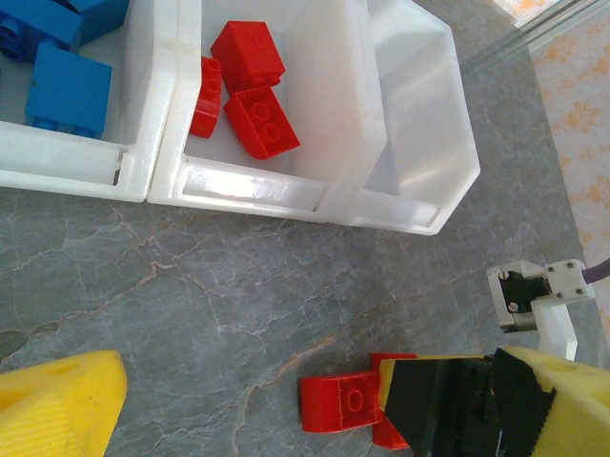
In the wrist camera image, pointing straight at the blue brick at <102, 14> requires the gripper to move up.
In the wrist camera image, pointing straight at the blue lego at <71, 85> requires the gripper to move up.
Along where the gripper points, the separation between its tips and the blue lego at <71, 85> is 12.0cm.
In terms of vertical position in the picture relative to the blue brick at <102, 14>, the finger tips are further down.
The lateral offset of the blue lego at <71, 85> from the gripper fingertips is 11.4cm to the left.
